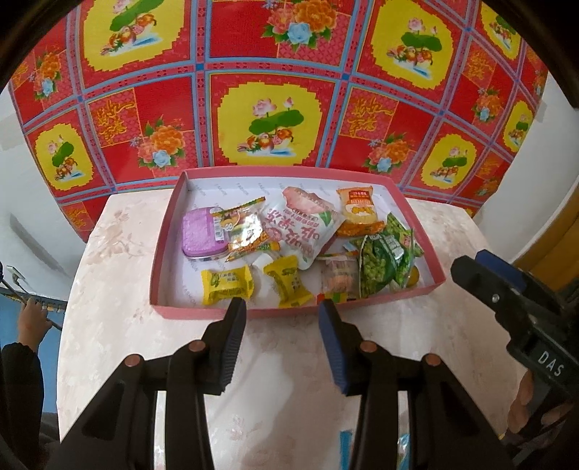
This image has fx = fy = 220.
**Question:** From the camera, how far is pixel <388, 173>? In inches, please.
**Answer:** ~11.3 inches

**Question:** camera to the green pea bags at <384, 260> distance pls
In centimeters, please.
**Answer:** ~17.7 centimeters

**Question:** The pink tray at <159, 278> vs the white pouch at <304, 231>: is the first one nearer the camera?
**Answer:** Yes

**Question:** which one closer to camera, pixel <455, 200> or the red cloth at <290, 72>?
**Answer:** The red cloth at <290, 72>

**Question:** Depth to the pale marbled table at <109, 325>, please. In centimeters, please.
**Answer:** ~14.8 centimeters

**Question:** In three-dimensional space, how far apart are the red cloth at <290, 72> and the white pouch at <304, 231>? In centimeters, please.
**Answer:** ~16.2 centimeters

